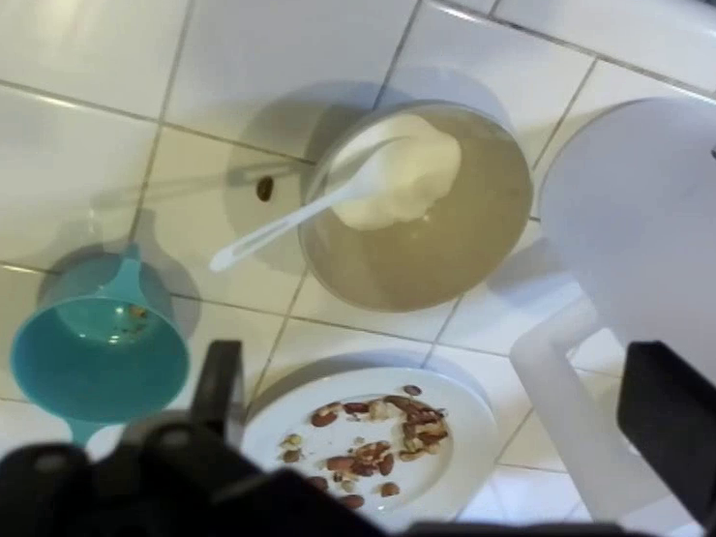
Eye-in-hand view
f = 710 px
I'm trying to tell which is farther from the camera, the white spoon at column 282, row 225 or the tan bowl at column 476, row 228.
the tan bowl
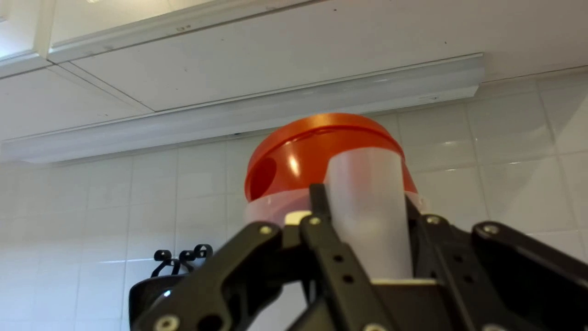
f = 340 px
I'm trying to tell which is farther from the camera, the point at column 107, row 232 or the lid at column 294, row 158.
the point at column 107, row 232
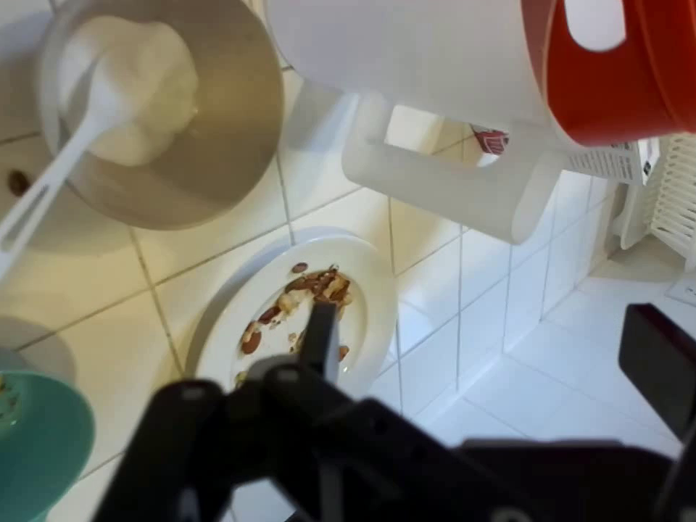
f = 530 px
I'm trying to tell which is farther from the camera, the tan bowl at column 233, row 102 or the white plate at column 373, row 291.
the white plate
